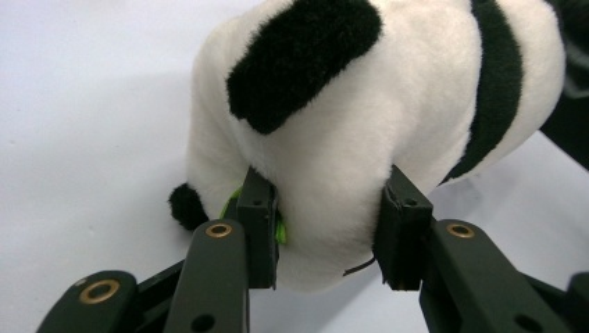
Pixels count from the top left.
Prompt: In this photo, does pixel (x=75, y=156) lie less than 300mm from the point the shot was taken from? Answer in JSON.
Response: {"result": true}

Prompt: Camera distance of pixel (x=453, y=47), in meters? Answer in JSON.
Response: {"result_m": 0.107}

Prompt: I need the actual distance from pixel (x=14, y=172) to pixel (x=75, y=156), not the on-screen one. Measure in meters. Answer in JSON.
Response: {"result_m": 0.024}

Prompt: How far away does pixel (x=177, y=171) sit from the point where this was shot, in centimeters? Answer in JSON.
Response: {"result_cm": 17.1}

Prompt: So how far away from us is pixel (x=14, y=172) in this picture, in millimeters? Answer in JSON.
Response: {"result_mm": 137}

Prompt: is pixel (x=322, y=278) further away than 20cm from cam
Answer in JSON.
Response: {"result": false}

